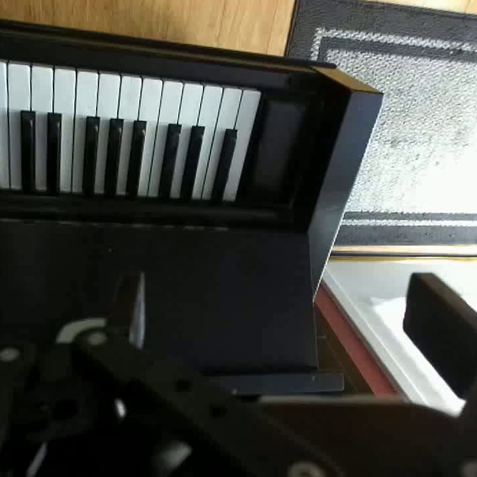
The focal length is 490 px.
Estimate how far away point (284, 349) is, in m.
0.520
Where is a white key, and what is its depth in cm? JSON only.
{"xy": [249, 103], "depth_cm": 56.8}
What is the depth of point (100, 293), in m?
0.522
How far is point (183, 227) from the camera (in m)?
0.599
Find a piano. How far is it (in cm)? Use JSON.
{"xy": [5, 161], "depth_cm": 55.4}
